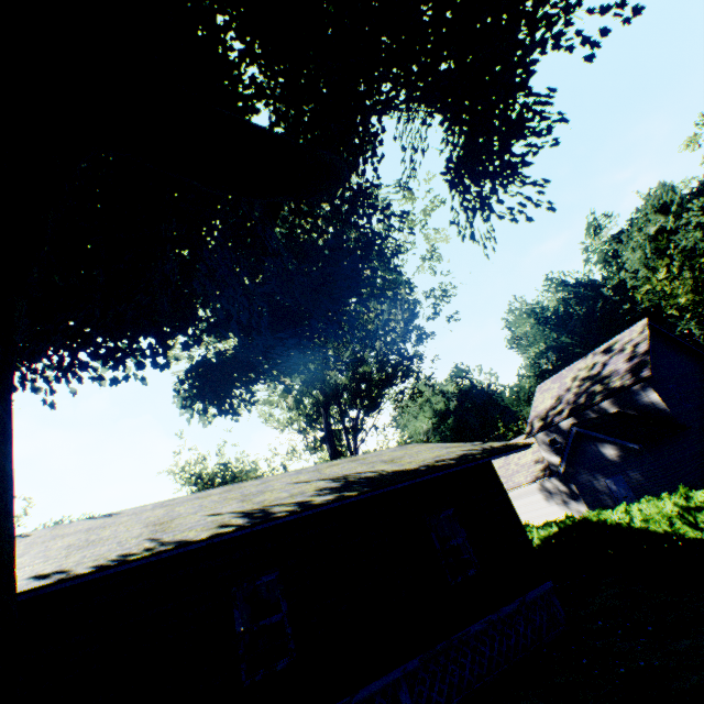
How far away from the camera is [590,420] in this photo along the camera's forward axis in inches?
901

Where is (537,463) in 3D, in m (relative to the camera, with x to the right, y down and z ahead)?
(16.97, 10.22, 32.22)

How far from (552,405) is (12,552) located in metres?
34.9

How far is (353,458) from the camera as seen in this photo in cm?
1452

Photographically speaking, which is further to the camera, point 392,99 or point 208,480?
point 208,480

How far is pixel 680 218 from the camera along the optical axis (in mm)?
50719

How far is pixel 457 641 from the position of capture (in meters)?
8.00

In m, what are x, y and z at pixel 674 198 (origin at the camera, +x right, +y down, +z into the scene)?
(46.69, -22.19, 50.91)

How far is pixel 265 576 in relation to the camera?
7512 mm

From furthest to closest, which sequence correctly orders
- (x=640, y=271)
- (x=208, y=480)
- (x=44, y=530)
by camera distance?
(x=640, y=271)
(x=208, y=480)
(x=44, y=530)

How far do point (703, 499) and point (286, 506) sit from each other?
38.5 feet

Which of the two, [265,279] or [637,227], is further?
[637,227]

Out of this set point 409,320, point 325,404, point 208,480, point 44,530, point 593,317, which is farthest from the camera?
point 593,317

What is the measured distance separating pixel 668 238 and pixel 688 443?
47888 millimetres

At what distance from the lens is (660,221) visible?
52781mm

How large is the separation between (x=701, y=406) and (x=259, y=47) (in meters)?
32.3

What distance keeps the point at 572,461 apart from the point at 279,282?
2357 centimetres

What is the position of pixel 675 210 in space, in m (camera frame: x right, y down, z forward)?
(45.58, -19.89, 49.53)

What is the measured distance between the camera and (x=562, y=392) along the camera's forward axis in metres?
30.9

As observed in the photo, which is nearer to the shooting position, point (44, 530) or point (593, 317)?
point (44, 530)

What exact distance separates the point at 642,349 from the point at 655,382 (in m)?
2.72

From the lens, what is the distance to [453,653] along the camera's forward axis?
8016 millimetres

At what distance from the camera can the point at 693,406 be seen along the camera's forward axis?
2362 cm
